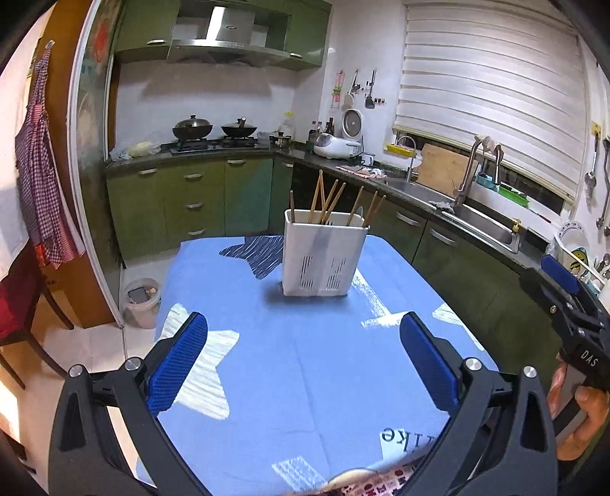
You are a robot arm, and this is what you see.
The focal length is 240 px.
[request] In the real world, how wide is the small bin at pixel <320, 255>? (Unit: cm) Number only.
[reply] 14
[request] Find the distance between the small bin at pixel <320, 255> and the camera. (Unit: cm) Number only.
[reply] 41
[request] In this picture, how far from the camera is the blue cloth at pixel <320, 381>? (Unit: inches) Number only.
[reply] 12
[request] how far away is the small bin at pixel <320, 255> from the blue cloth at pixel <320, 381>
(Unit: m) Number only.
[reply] 0.21
